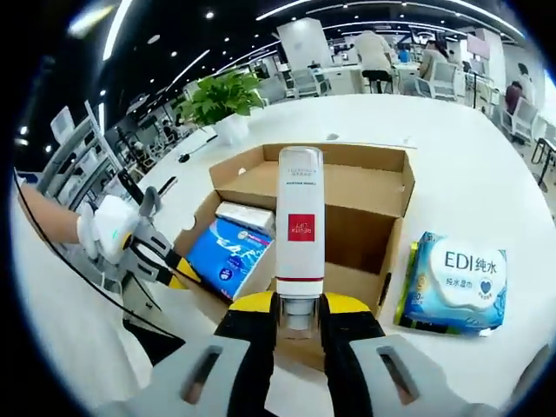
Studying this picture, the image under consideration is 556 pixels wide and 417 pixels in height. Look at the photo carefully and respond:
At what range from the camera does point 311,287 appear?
0.10 m

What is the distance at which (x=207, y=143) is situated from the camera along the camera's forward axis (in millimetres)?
932

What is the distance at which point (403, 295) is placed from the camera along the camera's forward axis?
17.9 cm

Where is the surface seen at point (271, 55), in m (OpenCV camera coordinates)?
(-0.643, -4.755, 4.008)

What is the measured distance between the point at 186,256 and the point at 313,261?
24.6 centimetres

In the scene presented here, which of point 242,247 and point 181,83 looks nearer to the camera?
point 242,247

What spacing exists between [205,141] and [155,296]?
3.232ft

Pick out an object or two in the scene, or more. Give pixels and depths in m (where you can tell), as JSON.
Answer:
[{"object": "upright white tube", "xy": [299, 217], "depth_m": 0.105}, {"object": "blue pack", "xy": [226, 252], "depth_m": 0.237}, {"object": "box", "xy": [365, 187], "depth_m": 0.232}, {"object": "potted plant", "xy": [222, 97], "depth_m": 0.568}, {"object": "blue-and-white wet wipes pack", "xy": [456, 280]}]

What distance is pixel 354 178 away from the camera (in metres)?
0.26

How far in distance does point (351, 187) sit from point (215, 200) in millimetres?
224

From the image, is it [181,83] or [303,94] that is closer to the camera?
[303,94]

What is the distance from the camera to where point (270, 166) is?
1.199 ft

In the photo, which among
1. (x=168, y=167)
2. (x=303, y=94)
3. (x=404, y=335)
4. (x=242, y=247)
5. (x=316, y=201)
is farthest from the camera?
(x=303, y=94)

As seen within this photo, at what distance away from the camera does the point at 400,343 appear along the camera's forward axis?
0.05 metres

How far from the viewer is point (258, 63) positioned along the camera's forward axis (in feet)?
13.82

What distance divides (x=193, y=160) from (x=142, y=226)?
2.397ft

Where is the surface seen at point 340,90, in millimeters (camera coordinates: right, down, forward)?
(789, -2027, 2503)

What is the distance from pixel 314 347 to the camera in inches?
6.82
